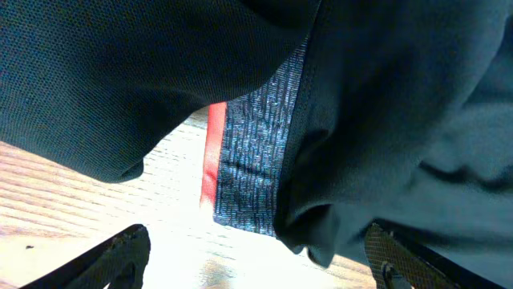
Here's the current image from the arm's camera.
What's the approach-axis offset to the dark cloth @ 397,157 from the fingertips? The dark cloth @ 397,157: 5 centimetres.
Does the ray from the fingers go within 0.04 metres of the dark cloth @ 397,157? No.
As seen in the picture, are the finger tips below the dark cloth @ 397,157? Yes.
